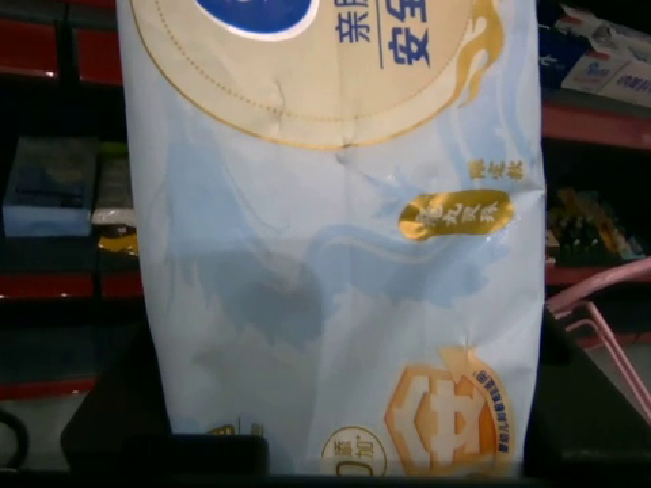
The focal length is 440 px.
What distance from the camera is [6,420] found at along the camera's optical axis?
0.884 metres

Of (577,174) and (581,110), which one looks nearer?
(581,110)

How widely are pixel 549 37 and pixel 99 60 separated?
1.565 feet

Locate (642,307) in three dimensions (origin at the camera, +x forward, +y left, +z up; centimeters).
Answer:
(149.6, -102.2, -20.4)

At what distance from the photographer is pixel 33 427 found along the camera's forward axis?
90.9cm

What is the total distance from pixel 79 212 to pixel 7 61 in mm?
352

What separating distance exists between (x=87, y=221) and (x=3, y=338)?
47.3 cm

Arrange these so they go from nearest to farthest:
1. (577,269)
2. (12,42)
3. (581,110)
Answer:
(12,42) → (581,110) → (577,269)

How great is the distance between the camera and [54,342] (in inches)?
36.78

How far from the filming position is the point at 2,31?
1.051 ft

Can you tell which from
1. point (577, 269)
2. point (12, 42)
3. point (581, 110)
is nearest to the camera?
point (12, 42)

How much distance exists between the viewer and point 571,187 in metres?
1.231

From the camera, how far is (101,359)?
37.34 inches

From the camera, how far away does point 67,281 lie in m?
0.642

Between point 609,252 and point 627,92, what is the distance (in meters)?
0.645

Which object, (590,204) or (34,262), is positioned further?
(590,204)

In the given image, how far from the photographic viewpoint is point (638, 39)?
24.49 inches

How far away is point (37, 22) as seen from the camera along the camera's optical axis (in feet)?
1.076

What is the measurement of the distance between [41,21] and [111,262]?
0.411 m

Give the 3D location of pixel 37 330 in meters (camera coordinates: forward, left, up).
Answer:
(0.930, 0.632, -0.189)

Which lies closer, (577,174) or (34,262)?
(34,262)

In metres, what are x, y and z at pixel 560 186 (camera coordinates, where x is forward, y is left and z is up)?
(1.228, -0.628, 0.154)

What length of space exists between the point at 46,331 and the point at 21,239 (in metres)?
0.398
